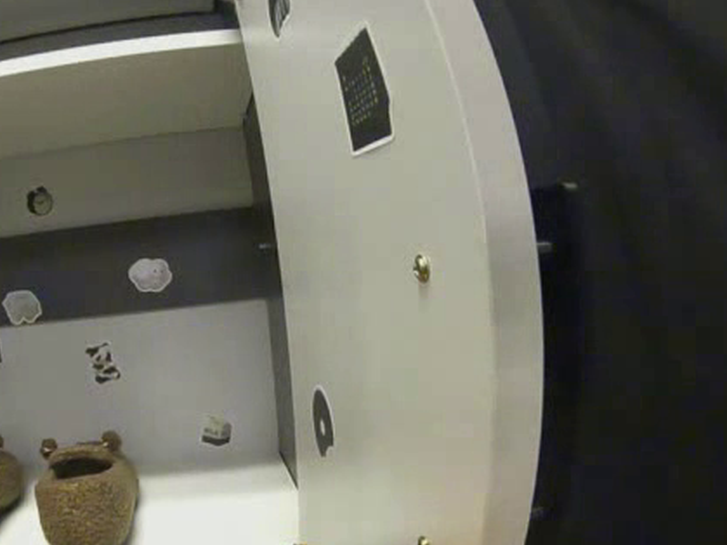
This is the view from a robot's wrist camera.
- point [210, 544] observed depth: 0.42 meters
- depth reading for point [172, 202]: 0.63 meters
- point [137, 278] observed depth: 0.62 meters
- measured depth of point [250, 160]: 0.64 meters
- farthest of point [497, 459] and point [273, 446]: point [273, 446]
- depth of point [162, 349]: 0.62 meters
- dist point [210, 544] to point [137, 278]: 0.36 meters
